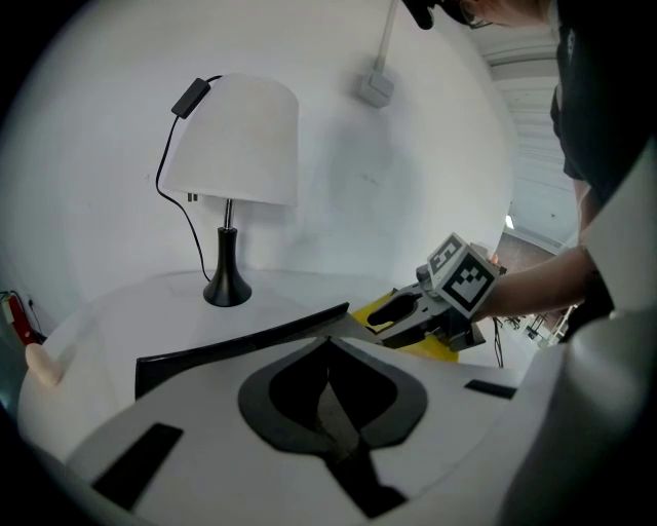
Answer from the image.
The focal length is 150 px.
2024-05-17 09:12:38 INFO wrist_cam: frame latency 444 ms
How much farther from the camera is the spot at 349,241 than the spot at 262,167? Give it in cm. 32.9
Depth of the spot @ 222,349 from the viewer? Give it in cm. 10.9
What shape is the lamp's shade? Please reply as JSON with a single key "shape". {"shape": "tapered cylinder"}
does the spot at 434,204 sit further than 100 cm away from the lens
Reply YES or NO. NO
The white table lamp @ 231,143 is how far from the camera? Give it in cm. 12.8
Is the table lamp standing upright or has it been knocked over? standing upright
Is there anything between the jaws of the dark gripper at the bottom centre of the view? No lamp or other clear object
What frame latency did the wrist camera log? 444 ms
